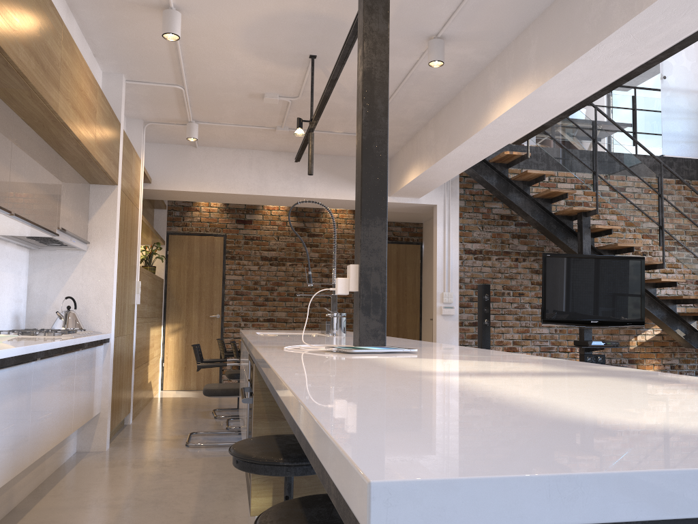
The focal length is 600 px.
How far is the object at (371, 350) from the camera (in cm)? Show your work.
Endpoints: (325, 349), (417, 351)
True size ≈ 28.9 cm
Size in the image = √((417 - 325)² + (351 - 349)²) = 92 px
Distance = focal length × true size / size in the image = 600 × 28.9 / 92 = 188.5 cm
